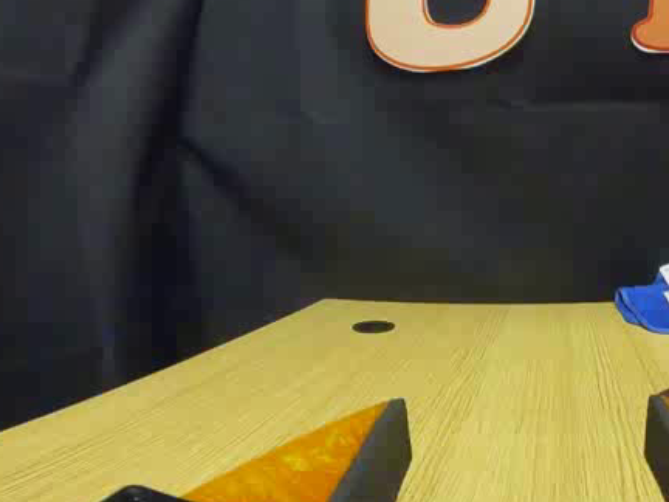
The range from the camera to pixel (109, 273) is 72.8 cm.
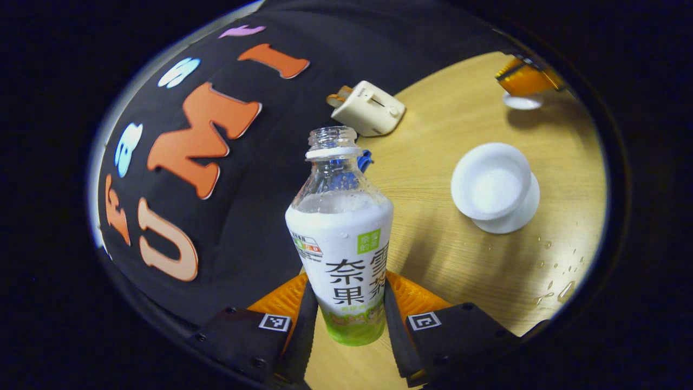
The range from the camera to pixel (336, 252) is 7.5 cm.
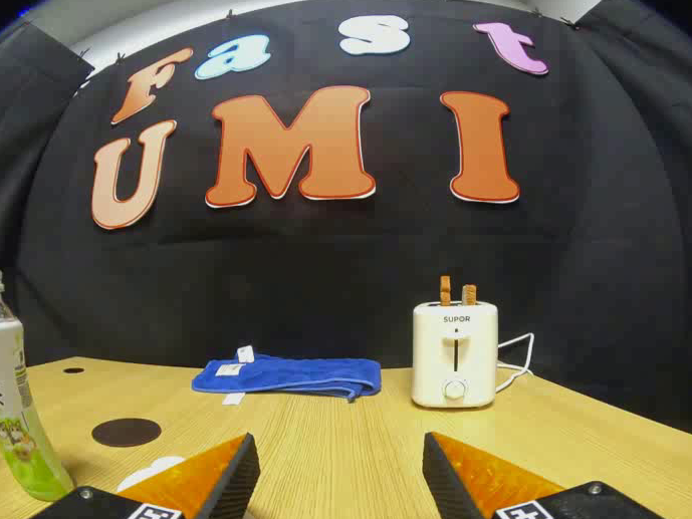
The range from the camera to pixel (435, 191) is 66.7 cm.
